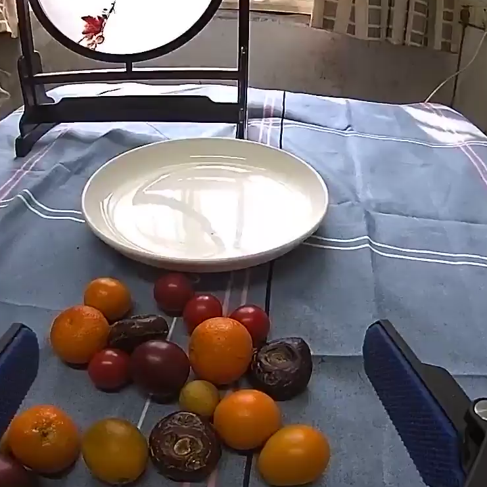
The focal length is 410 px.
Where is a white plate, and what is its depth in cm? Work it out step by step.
Position in the image: (191, 204)
Edges: (82, 205), (327, 205)
Size in pixels = 327 - 82 = 245 px
Real size ~ 24.7 cm
Distance = focal length * real size / size in pixels = 410 * 24.7 / 245 = 41.3 cm
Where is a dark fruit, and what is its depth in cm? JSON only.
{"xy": [184, 441], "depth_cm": 20.1}
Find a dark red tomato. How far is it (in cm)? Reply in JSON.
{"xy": [110, 365], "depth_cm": 24.7}
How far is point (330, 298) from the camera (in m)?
0.324
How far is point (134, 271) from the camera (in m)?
0.355
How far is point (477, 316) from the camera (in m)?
0.290
